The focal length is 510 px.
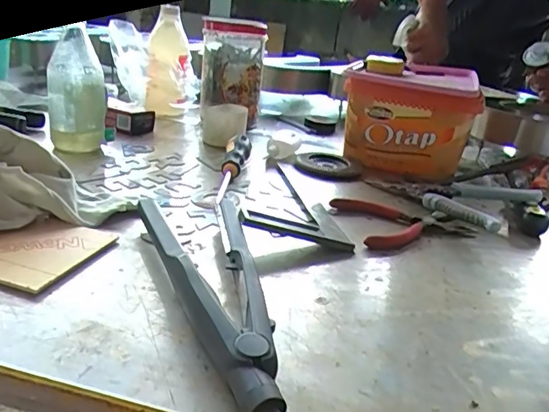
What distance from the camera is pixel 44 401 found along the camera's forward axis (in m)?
0.292

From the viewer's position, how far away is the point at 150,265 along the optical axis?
0.418m

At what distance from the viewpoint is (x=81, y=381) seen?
0.295 m

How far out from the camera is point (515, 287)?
0.462 meters

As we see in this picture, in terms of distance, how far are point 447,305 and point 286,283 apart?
0.430ft

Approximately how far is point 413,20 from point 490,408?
80.1 cm

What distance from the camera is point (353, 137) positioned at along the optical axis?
0.740 metres

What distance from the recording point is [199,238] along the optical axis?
1.574ft

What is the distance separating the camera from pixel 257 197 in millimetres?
578

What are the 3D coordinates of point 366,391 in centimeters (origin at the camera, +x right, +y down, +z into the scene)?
(5.6, 11.2, 31.1)

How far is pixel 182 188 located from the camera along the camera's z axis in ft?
1.986

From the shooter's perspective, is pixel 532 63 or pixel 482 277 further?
pixel 532 63

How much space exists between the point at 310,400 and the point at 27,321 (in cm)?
18.7

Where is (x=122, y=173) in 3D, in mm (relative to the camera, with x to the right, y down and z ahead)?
(-177, -38, 598)

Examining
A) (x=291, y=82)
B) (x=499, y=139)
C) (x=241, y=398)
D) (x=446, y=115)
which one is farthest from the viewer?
(x=291, y=82)

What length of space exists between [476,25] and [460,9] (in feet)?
0.209

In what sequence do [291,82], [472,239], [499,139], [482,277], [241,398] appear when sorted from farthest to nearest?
[291,82] → [499,139] → [472,239] → [482,277] → [241,398]

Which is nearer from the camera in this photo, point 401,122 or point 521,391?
point 521,391

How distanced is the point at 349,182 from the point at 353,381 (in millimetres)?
393

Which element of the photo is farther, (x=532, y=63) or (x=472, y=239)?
(x=532, y=63)

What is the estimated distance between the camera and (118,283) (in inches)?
15.29

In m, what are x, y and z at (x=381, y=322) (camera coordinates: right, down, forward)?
(0.080, 0.086, 0.382)

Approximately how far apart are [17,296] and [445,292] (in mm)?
332
